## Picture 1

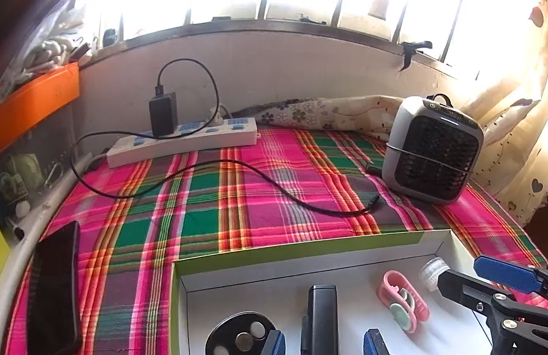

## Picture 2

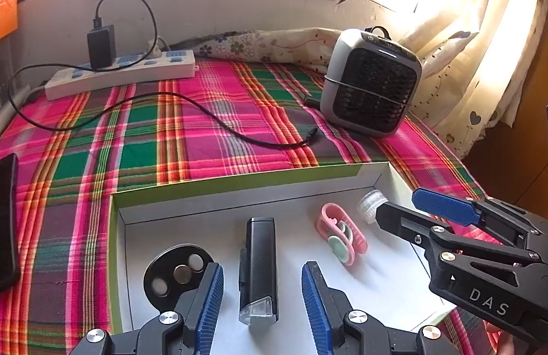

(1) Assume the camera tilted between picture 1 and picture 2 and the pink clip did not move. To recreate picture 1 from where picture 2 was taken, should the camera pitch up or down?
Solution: Up.
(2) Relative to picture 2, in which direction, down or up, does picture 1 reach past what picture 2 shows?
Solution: Up.
